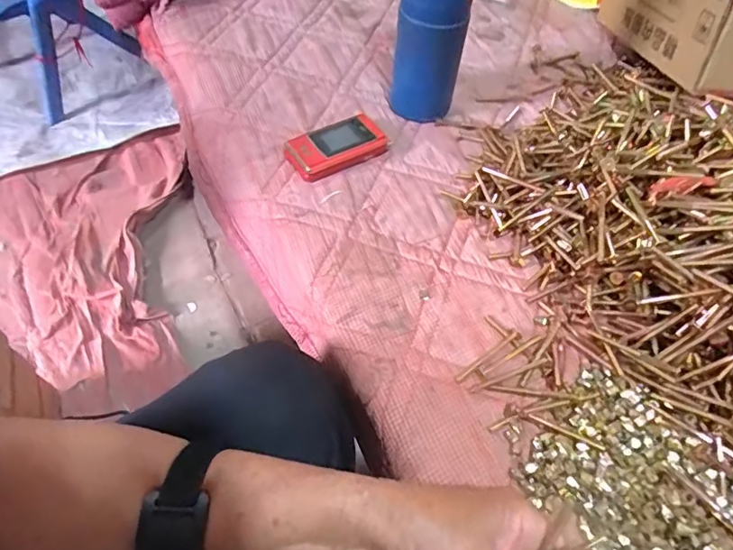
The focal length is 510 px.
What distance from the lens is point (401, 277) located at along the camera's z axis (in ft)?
1.524

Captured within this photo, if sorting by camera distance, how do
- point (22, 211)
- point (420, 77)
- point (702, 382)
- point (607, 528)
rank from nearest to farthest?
point (607, 528), point (702, 382), point (420, 77), point (22, 211)

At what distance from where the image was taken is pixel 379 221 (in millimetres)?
499

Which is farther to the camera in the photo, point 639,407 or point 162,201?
point 162,201

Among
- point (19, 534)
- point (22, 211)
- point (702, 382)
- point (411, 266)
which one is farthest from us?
point (22, 211)

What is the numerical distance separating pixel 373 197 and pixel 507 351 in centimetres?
20.2

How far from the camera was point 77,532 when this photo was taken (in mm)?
279

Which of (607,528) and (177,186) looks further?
(177,186)

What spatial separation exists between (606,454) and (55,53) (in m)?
1.383

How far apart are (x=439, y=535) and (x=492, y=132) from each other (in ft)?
1.474

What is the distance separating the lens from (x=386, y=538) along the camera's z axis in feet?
0.893

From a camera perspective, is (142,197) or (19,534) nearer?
(19,534)

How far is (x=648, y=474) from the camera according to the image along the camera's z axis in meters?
0.353

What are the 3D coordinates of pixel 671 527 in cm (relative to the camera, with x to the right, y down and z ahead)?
(19.6, 16.3, 33.0)

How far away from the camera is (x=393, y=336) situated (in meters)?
0.428

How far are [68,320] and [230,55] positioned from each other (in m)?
0.587

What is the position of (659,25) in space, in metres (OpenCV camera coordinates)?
(0.354, -0.301, 0.619)

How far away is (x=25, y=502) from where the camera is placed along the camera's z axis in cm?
27.9

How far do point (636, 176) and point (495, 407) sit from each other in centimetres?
24.0

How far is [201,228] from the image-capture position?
1.073 meters

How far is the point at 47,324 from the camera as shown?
92.8 cm

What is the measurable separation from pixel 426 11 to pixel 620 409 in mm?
400

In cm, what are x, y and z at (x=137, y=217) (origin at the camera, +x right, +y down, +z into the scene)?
(-48.0, -12.0, 107.6)
